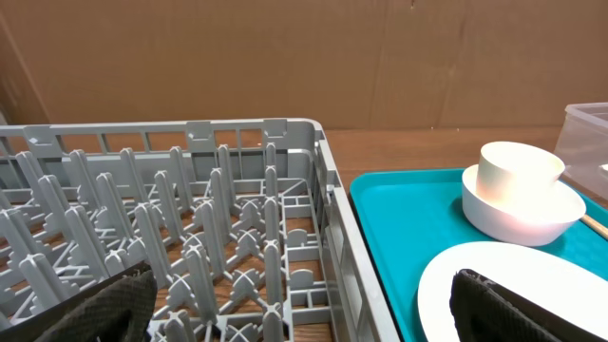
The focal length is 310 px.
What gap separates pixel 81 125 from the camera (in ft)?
1.215

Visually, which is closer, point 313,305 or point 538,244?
point 313,305

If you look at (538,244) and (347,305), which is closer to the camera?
(347,305)

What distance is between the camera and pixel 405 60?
0.562 m

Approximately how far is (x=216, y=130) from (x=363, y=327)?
0.980 ft

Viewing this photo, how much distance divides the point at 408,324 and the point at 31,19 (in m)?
0.693

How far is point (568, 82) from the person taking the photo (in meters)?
0.604

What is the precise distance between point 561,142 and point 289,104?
0.449 metres

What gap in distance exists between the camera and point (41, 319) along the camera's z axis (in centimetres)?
6.0

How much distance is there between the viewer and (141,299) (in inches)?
3.42

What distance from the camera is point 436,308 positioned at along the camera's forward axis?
256 millimetres

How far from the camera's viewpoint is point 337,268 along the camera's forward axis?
0.231m

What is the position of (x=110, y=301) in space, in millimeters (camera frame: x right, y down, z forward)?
(-47, 31, 74)

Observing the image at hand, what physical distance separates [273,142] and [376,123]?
0.972 feet

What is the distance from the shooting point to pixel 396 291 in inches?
11.29

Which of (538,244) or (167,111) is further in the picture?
(167,111)

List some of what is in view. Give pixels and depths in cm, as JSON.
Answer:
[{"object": "cardboard wall", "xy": [284, 57], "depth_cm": 54.7}]

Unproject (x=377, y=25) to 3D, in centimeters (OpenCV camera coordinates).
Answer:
(12.5, -25.2, 52.6)
